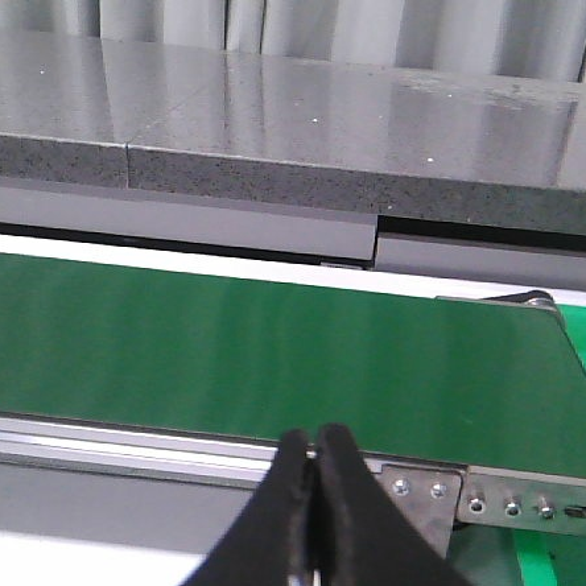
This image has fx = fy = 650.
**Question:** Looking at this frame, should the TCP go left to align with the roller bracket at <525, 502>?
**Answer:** No

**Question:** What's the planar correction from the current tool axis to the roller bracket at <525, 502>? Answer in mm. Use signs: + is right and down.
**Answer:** 85, 102

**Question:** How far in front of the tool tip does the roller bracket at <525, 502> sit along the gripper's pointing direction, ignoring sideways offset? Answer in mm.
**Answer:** 127

